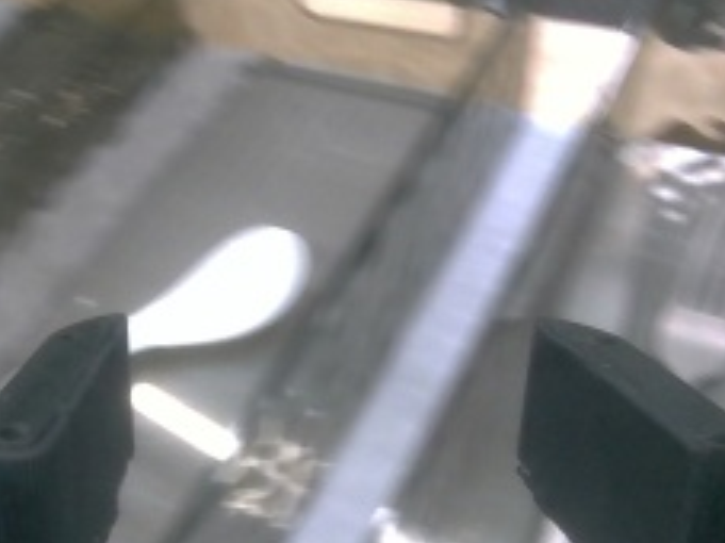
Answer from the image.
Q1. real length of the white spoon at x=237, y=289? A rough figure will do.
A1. about 7 centimetres

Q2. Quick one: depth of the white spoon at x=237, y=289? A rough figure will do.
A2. about 27 centimetres

